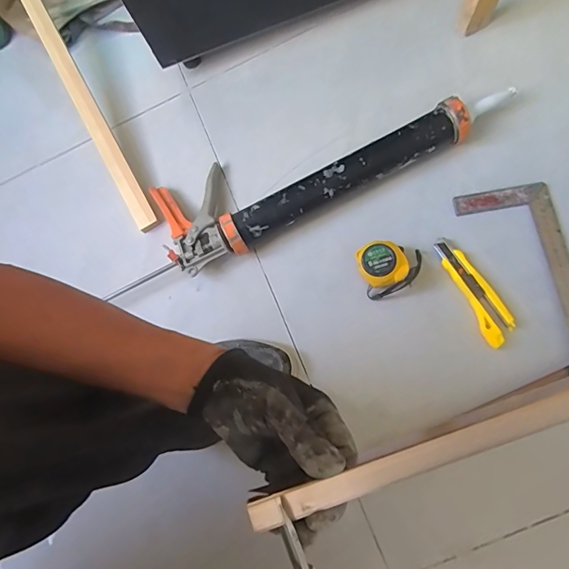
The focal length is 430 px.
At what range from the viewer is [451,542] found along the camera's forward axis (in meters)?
0.504

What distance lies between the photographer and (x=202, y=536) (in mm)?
563

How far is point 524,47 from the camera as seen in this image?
0.669 metres

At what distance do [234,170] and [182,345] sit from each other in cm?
44.1

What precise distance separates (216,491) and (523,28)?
839mm

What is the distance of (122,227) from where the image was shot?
28.43 inches

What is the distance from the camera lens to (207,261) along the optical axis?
626 millimetres

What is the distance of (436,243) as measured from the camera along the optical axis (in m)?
0.591

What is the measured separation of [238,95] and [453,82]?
356 mm

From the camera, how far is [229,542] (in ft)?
1.815

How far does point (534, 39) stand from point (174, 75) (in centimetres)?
59.2

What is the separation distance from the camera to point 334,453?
0.900ft

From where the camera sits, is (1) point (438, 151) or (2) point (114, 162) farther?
(2) point (114, 162)

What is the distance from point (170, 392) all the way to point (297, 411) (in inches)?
3.91

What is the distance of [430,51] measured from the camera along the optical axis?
69.0cm

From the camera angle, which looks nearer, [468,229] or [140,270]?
[468,229]

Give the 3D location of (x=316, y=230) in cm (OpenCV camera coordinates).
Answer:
(4.7, -8.0, 64.0)

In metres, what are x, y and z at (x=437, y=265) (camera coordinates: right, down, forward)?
(0.208, -0.026, 0.583)

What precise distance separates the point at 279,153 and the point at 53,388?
51.4cm

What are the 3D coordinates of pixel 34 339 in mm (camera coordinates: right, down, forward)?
(-165, 36, 283)

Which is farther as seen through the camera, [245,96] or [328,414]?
[245,96]

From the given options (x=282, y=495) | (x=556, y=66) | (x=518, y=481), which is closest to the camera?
(x=282, y=495)

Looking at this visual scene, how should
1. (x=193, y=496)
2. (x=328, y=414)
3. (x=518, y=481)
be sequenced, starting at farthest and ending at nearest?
(x=193, y=496) → (x=518, y=481) → (x=328, y=414)
